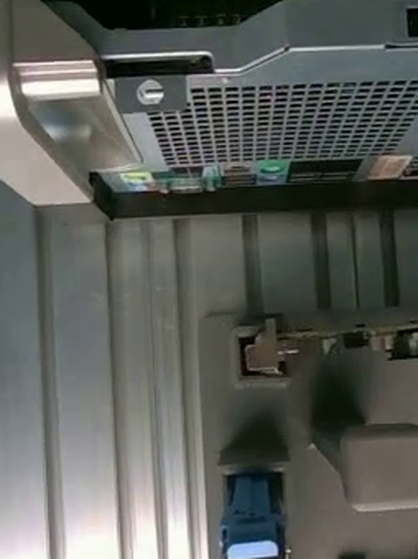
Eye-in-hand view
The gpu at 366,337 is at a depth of 0.29 m.
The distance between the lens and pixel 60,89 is 0.23 m.
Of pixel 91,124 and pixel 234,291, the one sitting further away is pixel 234,291.
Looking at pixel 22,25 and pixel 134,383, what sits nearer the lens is pixel 22,25.
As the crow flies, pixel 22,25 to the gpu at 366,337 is 0.18 m.
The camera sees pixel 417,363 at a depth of 0.36 m.
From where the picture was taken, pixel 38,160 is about 0.26 m away.
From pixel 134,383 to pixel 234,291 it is 0.08 m.
